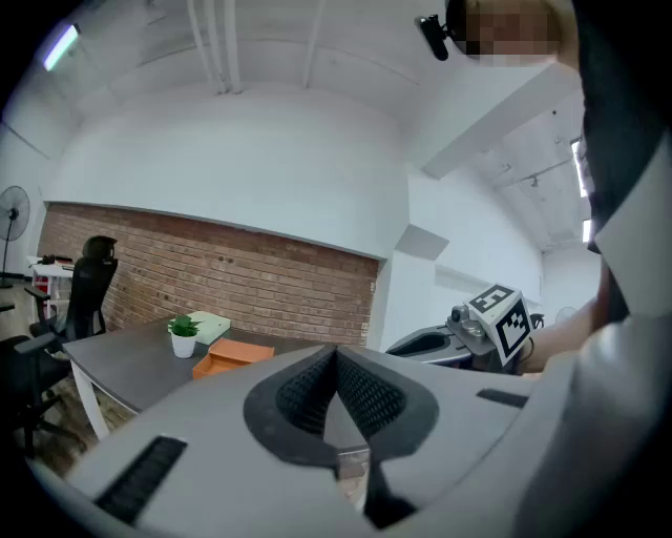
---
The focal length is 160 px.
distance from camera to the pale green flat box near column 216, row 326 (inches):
29.8
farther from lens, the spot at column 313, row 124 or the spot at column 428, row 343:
spot at column 313, row 124
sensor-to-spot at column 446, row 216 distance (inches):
42.9
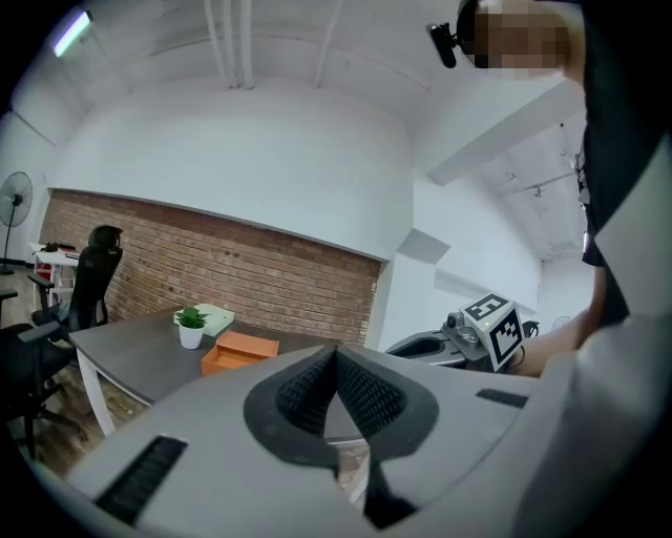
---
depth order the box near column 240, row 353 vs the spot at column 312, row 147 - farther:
spot at column 312, row 147
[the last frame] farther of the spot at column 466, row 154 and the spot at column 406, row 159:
spot at column 406, row 159
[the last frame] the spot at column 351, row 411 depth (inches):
3.1
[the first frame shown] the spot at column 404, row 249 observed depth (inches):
44.0
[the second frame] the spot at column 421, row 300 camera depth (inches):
45.9
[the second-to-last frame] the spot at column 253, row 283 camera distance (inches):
40.2
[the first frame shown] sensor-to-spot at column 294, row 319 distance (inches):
42.2
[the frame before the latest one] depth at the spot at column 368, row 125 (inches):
49.4
